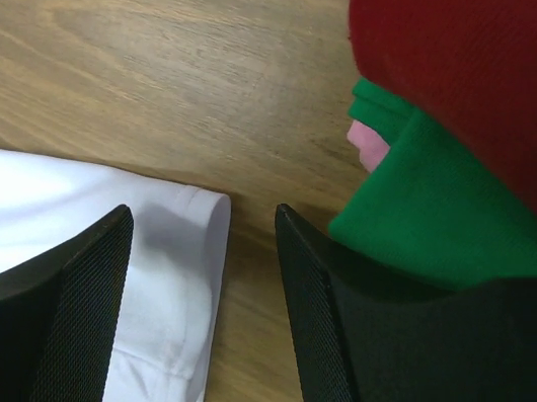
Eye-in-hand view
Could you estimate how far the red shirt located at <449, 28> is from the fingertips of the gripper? 11.0 cm
